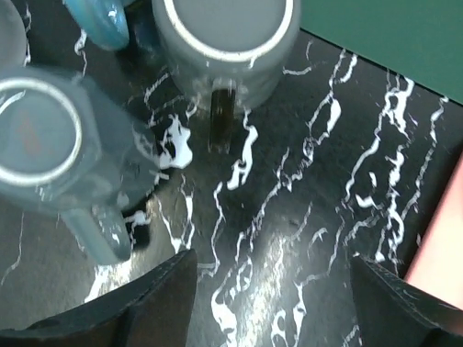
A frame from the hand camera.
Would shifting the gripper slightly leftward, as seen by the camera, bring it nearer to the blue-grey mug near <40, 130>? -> yes
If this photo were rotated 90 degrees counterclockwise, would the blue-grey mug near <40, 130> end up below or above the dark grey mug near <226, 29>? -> below
